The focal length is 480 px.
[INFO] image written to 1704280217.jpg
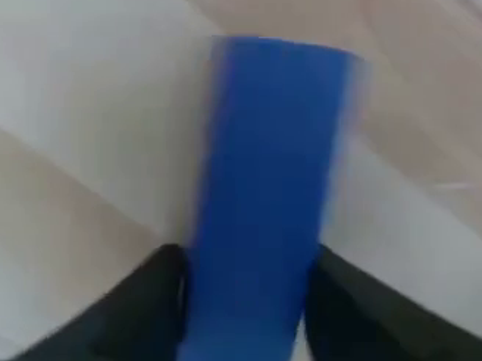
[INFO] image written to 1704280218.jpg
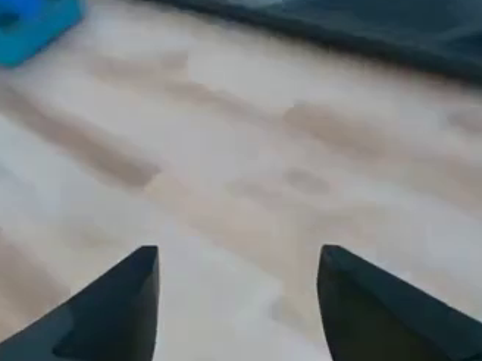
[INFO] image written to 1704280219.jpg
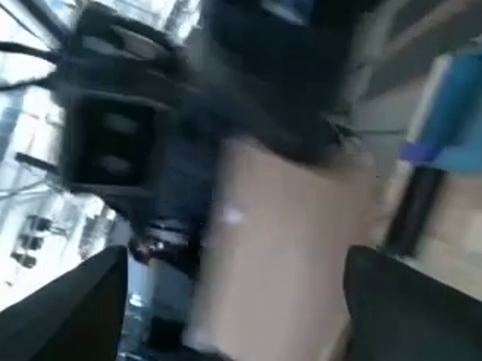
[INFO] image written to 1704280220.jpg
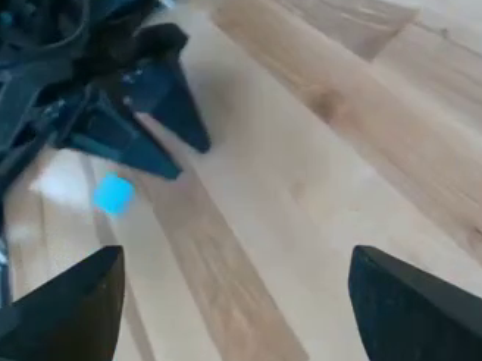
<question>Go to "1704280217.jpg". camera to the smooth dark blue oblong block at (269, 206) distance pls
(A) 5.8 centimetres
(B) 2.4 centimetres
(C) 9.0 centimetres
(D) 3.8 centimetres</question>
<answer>(C)</answer>
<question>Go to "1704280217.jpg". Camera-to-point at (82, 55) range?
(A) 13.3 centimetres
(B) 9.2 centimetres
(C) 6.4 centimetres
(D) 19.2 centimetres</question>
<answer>(B)</answer>
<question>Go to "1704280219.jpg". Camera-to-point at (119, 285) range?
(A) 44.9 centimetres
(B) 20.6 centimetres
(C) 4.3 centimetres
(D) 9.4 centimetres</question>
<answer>(D)</answer>
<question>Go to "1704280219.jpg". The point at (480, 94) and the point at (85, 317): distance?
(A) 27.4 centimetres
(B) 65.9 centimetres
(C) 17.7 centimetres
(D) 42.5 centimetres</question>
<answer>(B)</answer>
